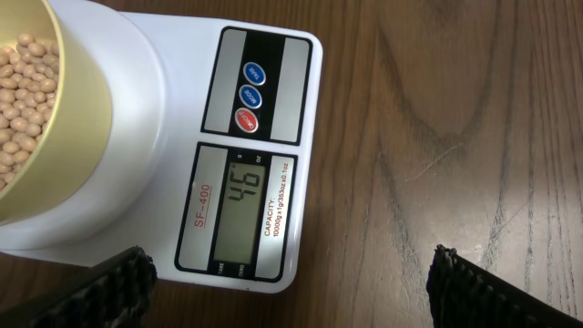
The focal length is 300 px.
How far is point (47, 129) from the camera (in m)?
0.102
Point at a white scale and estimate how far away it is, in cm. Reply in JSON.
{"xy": [191, 194], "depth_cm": 15.8}
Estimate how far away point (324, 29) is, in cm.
19.8
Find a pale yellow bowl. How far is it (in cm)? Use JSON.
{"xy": [66, 158], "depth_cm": 11.6}
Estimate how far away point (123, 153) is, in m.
0.150
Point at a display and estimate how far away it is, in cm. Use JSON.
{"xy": [243, 187], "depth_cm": 16.0}
